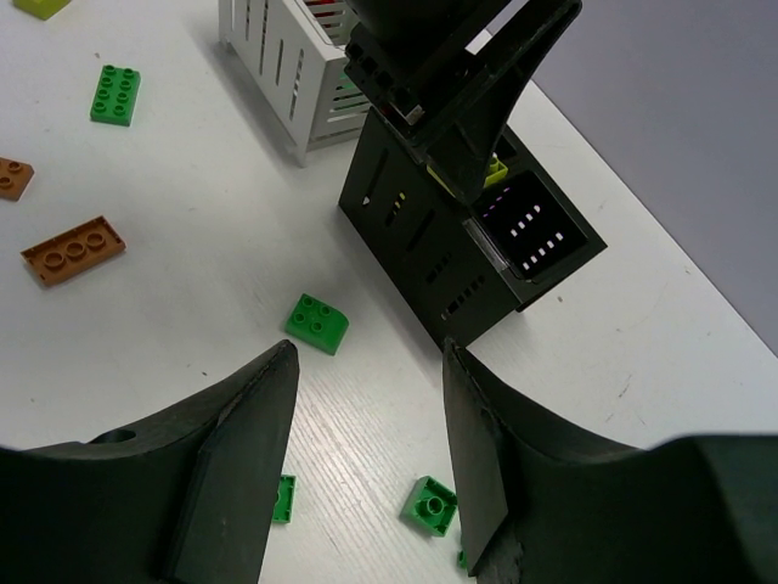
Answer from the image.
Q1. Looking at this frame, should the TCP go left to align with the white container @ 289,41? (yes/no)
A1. Yes.

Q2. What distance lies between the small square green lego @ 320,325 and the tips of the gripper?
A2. 25.1 centimetres.

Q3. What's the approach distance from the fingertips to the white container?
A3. 34.0 centimetres.

